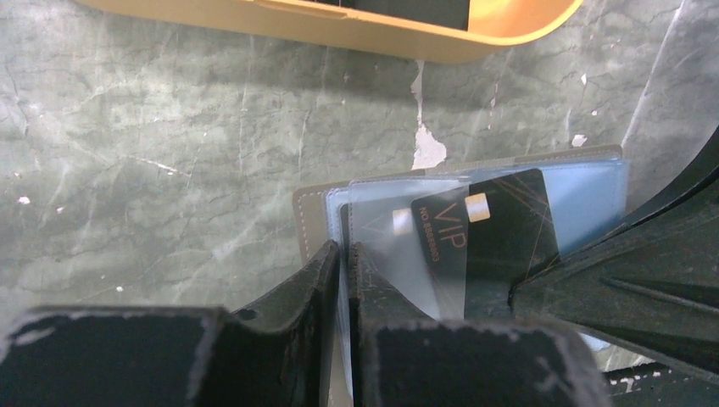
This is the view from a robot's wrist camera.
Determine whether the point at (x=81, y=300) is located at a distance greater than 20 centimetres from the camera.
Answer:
No.
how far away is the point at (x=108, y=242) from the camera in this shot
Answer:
Around 13.8 centimetres.
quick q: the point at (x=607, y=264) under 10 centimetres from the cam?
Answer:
No.
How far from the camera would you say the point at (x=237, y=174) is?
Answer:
Around 14.4 centimetres.
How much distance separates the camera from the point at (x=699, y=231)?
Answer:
Around 12.1 centimetres.
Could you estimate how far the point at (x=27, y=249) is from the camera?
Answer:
Around 13.2 centimetres.
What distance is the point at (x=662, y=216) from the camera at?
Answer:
Around 12.9 centimetres.
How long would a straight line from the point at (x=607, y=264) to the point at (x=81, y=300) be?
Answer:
Around 20.1 centimetres.
